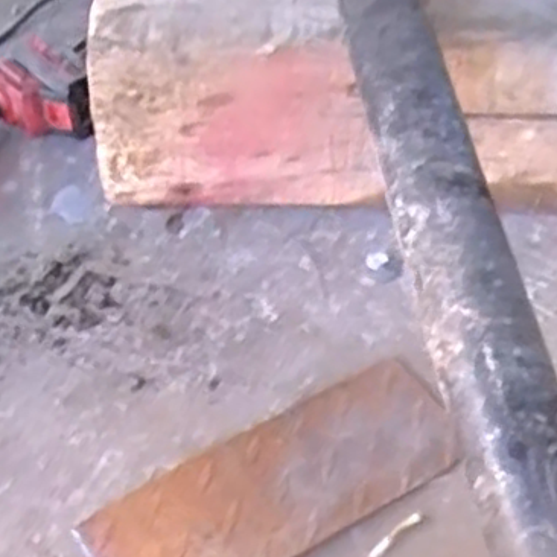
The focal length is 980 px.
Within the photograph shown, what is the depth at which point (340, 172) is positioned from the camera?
0.93 metres

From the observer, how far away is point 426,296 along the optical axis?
24.50 inches

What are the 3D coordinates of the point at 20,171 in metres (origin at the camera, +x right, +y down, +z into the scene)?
(-0.277, -0.115, 1.062)

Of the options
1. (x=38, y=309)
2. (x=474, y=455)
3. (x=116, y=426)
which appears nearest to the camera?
(x=474, y=455)

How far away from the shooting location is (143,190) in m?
0.96

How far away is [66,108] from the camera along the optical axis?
1.07 meters

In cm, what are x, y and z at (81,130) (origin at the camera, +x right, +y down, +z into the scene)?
(-20.9, -15.7, 104.6)

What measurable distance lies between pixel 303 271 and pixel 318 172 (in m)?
0.10

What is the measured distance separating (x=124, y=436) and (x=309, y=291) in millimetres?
221

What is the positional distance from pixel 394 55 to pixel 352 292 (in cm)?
25.0

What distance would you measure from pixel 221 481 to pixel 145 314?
8.02 inches

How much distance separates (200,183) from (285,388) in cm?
23.8

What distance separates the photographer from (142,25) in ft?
2.87

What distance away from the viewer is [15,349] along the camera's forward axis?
2.850 ft

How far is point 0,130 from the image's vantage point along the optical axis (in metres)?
1.10

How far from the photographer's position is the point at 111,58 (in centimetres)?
85.8

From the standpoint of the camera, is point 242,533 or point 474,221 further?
point 242,533

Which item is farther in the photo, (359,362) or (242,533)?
(359,362)

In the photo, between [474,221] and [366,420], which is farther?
[366,420]

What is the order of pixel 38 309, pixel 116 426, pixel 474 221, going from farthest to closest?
1. pixel 38 309
2. pixel 116 426
3. pixel 474 221

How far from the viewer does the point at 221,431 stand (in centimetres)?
80.3

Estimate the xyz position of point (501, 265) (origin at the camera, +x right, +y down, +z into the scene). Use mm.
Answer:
(140, -8, 616)
